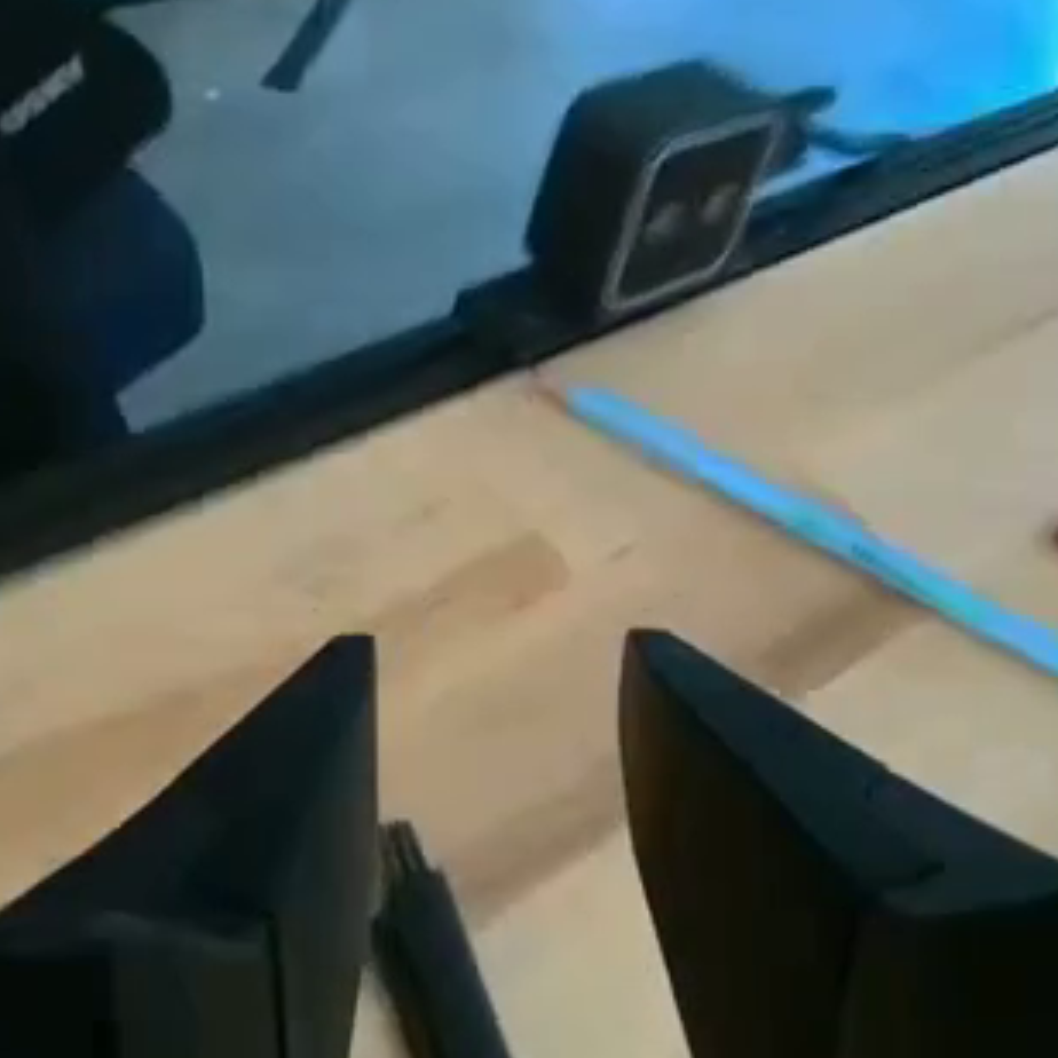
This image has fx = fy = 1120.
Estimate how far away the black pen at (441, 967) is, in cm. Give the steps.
Real span ≈ 1.4 cm
Edges: (385, 988), (475, 955)
Span in the image = √((475 - 385)² + (988 - 955)²) = 96 px
Depth = focal length · real span / span in the image = 1120 · 1.4 / 96 = 16.3 cm
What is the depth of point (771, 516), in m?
0.239
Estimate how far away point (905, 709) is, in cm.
21.5
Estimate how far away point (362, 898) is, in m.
0.089
